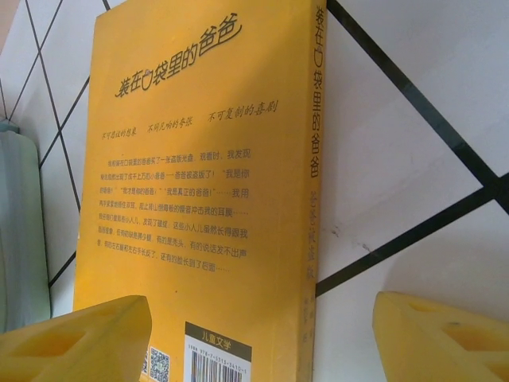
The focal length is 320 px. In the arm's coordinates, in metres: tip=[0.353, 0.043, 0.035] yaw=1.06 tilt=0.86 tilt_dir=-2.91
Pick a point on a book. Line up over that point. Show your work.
Book: at (215, 199)
Where the gripper would land: (281, 304)
Gap right in the image ≈ -0.027 m
Gap up in the image ≈ 0.036 m
Image right, in the arm's axes = (cos(yaw), sin(yaw)) = (cos(1.06), sin(1.06)) = (0.489, 0.872)
Image up, in the arm's axes = (-sin(yaw), cos(yaw)) = (-0.872, 0.489)
Move = gap right × image right + gap up × image up = -0.027 × (0.489, 0.872) + 0.036 × (-0.872, 0.489) = (-0.045, -0.006) m
New position = tip + move = (0.353, 0.043) + (-0.045, -0.006) = (0.308, 0.037) m
Length of the move = √((-0.045)² + (-0.006)²) = 0.045 m
Lined up before the move (within 0.02 m)? 0.045 ≥ 0.02, so no
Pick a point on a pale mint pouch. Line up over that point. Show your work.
Pale mint pouch: at (21, 231)
Where the gripper would land: (281, 304)
Gap right in the image ≈ -0.241 m
Gap up in the image ≈ 0.029 m
Image right, in the arm's axes = (cos(yaw), sin(yaw)) = (cos(1.06), sin(1.06)) = (0.489, 0.872)
Image up, in the arm's axes = (-sin(yaw), cos(yaw)) = (-0.872, 0.489)
Move = gap right × image right + gap up × image up = -0.241 × (0.489, 0.872) + 0.029 × (-0.872, 0.489) = (-0.143, -0.196) m
New position = tip + move = (0.353, 0.043) + (-0.143, -0.196) = (0.210, -0.153) m
Length of the move = √((-0.143)² + (-0.196)²) = 0.243 m
Lined up before the move (within 0.02 m)? 0.243 ≥ 0.02, so no
